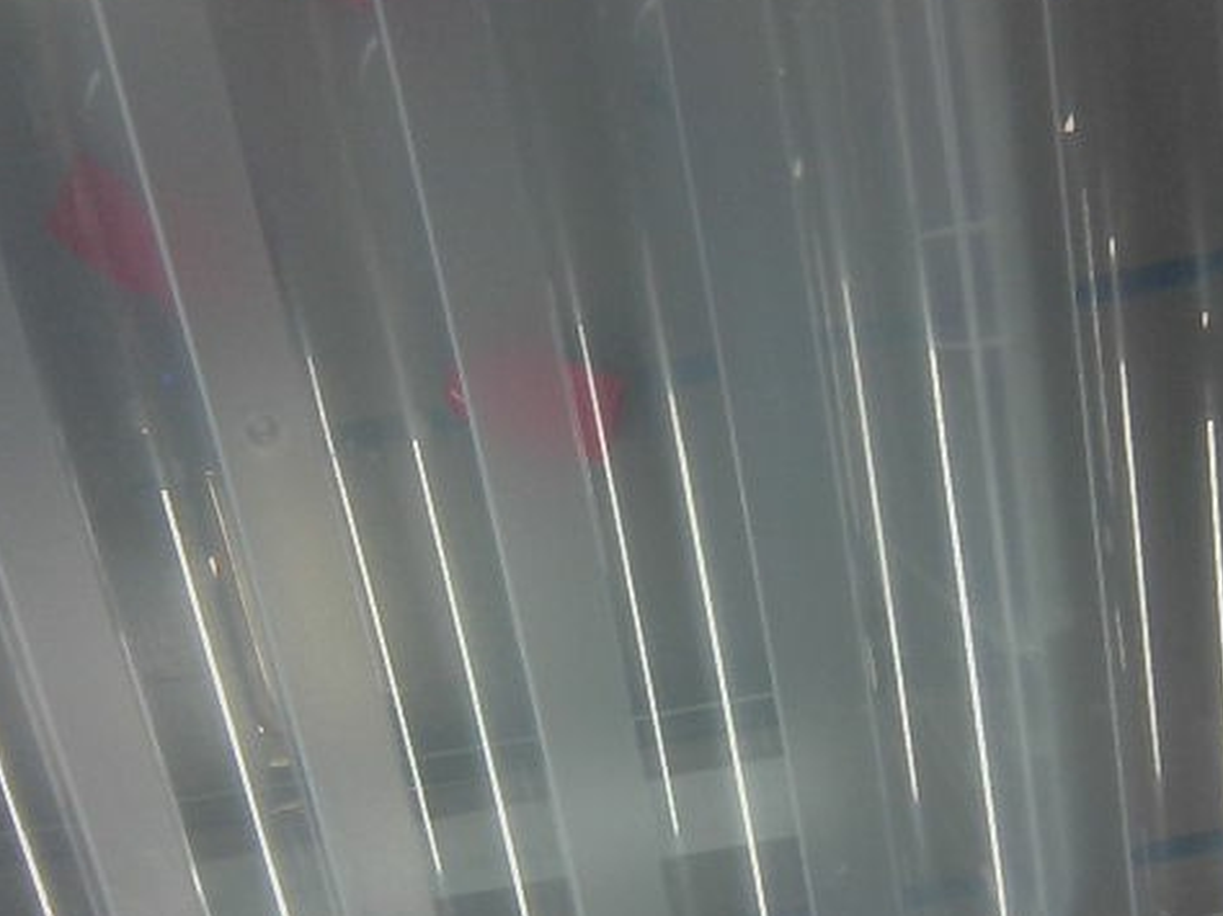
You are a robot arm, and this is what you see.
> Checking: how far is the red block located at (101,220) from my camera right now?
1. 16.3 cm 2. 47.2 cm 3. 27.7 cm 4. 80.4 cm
3. 27.7 cm
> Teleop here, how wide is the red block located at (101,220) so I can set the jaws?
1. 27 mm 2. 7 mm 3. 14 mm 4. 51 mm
1. 27 mm
